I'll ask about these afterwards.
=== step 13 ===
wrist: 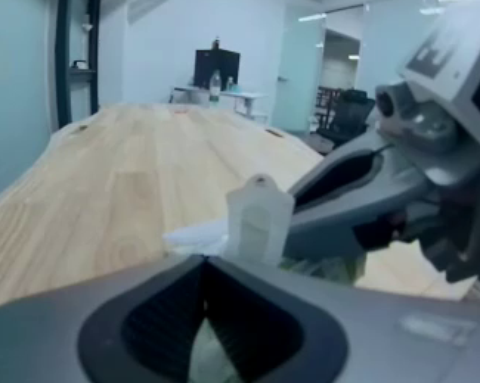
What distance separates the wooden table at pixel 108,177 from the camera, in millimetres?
344 mm.
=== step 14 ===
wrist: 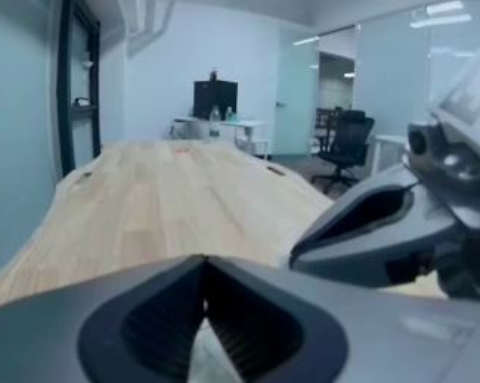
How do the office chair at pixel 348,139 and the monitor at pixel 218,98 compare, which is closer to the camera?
The monitor.
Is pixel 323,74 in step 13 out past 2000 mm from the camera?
Yes.
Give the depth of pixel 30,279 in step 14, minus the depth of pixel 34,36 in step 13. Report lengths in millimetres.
-400 mm.
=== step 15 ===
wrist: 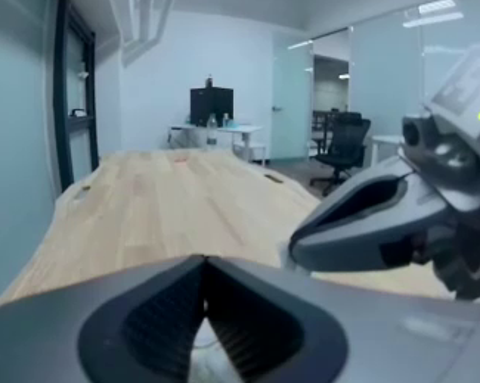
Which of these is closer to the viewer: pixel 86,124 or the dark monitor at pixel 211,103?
Pixel 86,124.
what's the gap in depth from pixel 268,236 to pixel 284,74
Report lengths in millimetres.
3096 mm.
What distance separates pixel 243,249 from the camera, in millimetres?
433 mm.
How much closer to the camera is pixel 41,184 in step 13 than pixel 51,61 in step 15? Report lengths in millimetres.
563 mm.
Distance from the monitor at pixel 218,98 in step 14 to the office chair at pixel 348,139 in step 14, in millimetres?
1833 mm.
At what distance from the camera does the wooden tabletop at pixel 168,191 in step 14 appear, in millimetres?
583 mm.
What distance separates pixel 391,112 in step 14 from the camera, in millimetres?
2683 mm.
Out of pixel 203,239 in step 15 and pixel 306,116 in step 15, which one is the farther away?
Pixel 306,116 in step 15.
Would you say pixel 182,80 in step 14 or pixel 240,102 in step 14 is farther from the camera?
Pixel 240,102 in step 14.
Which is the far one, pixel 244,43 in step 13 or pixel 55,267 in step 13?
Pixel 244,43 in step 13.
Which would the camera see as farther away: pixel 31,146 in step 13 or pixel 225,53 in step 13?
Pixel 225,53 in step 13.
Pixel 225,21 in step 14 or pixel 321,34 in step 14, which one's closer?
Pixel 225,21 in step 14.
